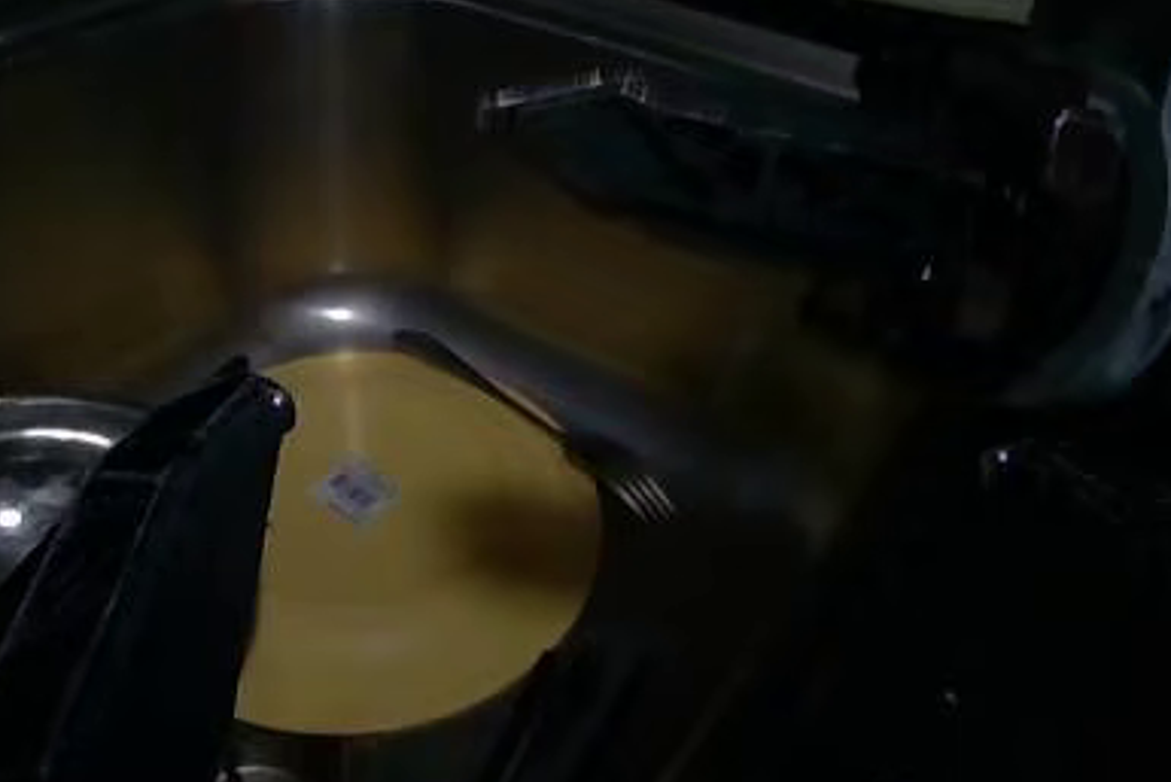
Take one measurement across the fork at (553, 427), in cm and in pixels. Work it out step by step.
Real size ≈ 15.6 cm
Edge pixels: (415, 329), (678, 516)
Apparent size = sqrt((678 - 415)^2 + (516 - 329)^2) = 323 px
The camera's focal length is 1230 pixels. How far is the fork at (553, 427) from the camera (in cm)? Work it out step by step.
Depth = focal length * real size / apparent size = 1230 * 15.6 / 323 = 59.4 cm
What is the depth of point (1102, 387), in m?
0.214
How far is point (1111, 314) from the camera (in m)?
0.202
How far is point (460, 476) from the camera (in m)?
0.540
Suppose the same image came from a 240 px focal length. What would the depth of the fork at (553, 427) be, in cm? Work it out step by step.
Depth = focal length * real size / apparent size = 240 * 15.6 / 323 = 11.6 cm
